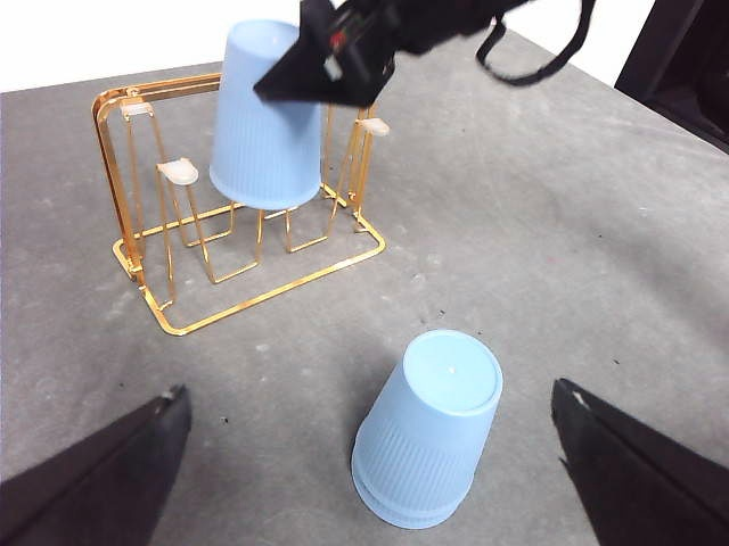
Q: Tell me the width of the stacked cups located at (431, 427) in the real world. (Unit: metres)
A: 0.074 m
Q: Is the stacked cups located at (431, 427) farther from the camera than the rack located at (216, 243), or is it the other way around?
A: The rack
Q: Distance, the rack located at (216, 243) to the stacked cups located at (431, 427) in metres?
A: 0.307 m
